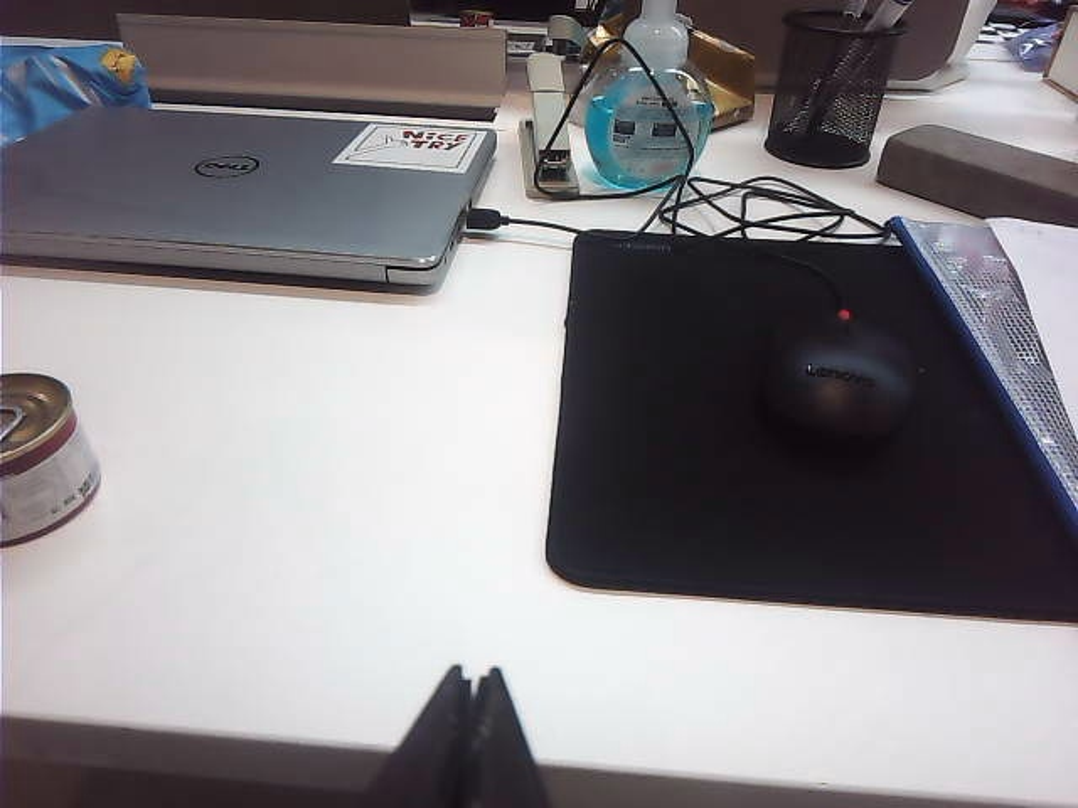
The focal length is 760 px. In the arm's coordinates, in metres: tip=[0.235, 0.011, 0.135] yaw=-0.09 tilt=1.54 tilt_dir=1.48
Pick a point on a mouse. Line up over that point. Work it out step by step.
Mouse: pixel (837, 379)
Spot straight below the gripper: below the picture
Error right in the picture: about 0.125 m
Error up in the picture: about 0.212 m
Picture right, in the arm's axes = (cos(yaw), sin(yaw)) = (cos(-0.09), sin(-0.09)) = (0.996, -0.090)
Picture up, in the arm's axes = (-sin(yaw), cos(yaw)) = (0.090, 0.996)
Move = error right * picture right + error up * picture up = 0.125 * (0.996, -0.090) + 0.212 * (0.090, 0.996) = (0.144, 0.200) m
Target = tip + move = (0.235, 0.011) + (0.144, 0.200) = (0.379, 0.211) m
Length of the move = sqrt(0.144^2 + 0.200^2) = 0.246 m
Already lined up (within 0.02 m)? 0.246 >= 0.02, so no
